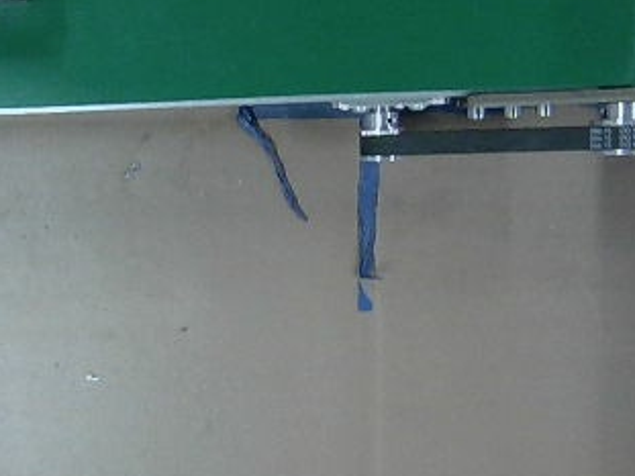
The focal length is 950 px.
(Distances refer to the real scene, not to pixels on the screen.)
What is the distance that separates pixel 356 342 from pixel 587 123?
158mm

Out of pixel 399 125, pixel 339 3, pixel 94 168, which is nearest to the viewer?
pixel 339 3

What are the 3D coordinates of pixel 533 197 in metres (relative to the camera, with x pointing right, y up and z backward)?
(0.107, 0.020, -0.479)

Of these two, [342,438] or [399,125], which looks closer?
[399,125]

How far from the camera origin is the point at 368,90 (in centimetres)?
39.8

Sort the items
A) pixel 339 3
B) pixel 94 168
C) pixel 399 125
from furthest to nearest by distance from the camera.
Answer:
pixel 94 168 → pixel 399 125 → pixel 339 3

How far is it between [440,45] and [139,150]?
0.160 metres

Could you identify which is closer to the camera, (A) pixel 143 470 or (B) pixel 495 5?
(B) pixel 495 5

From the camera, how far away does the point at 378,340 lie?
1.591 ft

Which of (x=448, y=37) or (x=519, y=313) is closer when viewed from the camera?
(x=448, y=37)

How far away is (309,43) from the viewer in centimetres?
39.5

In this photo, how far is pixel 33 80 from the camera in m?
0.392

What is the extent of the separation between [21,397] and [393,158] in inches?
8.86

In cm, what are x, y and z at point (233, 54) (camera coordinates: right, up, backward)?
(-3.5, 7.7, -39.4)

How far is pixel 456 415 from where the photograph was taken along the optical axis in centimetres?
49.1

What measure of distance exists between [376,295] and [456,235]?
5.0 centimetres

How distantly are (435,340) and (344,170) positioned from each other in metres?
0.098

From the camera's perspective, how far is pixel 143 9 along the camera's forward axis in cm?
39.1

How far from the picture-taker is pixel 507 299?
0.485 meters

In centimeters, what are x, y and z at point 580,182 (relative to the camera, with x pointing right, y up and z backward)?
(13.0, 2.7, -47.9)

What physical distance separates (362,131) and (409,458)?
17.6cm

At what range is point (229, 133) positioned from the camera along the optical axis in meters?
0.469

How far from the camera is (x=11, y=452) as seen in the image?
0.484 meters
